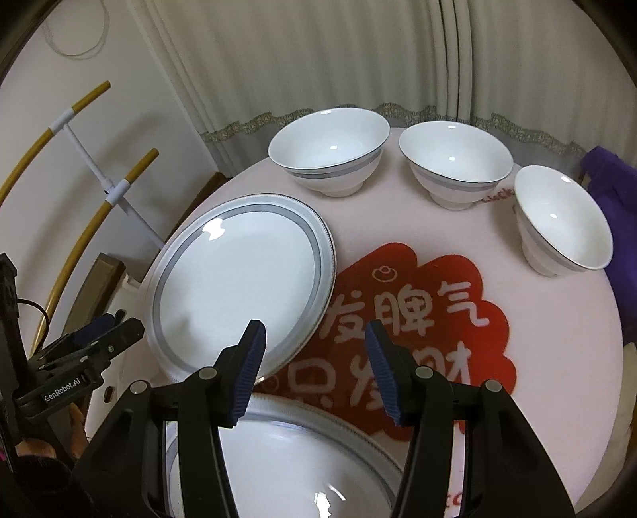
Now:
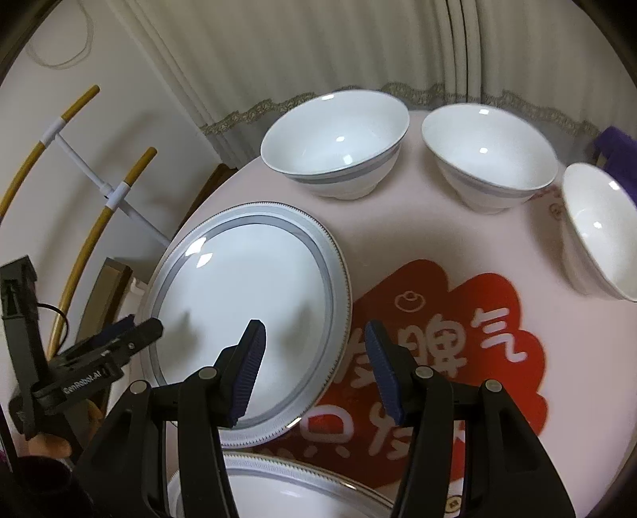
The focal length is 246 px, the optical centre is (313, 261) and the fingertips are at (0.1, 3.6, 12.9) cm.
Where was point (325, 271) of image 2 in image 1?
[316, 250]
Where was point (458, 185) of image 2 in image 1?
[427, 183]
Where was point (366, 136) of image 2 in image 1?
[354, 144]
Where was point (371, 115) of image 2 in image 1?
[360, 128]
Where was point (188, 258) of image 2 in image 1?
[193, 241]
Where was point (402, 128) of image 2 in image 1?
[383, 137]
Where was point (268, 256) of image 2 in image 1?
[268, 237]
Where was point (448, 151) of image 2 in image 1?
[420, 157]
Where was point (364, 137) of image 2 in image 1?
[352, 144]
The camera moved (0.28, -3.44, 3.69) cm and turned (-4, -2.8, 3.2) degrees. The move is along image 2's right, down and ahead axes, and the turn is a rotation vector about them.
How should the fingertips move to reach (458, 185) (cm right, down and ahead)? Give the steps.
In image 1: (427, 183)
Lens distortion: large, but it mostly cancels out here
Corrected for the turn = (427, 183) rotated by (4, 2.8, -3.2) degrees = (440, 154)
Parallax in y = 154 − 185 = -31 px
Pixels from centre = 154 − 261 = -107 px
Depth = (focal length × move down − pixels from centre × move ahead) / parallax = (246 × (-3.44) − (-107) × 3.69) / (-31) = (-846.24 − (-394.83)) / (-31) = -451.41 / (-31) = 14.6 cm
Right of the camera ≈ 10.3 cm
Down from the camera ≈ -5.4 cm
Offset = (right, down, depth) − fingertips = (10.3, -5.4, 14.6) − (0.1, 3.6, 12.9) = (10.2, -9.0, 1.7) cm
If I closed now, would that point be between the fingertips? no
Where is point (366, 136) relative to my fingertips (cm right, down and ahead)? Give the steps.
In image 1: (354, 144)
Lens distortion: too large to triangulate
Depth ≈ 20.6 cm
Right of the camera ≈ 5.0 cm
Down from the camera ≈ -11.7 cm
Offset = (right, down, depth) − fingertips = (5.0, -11.7, 20.6) − (0.1, 3.6, 12.9) = (4.9, -15.3, 7.7) cm
If I closed now, would that point be between the fingertips? no
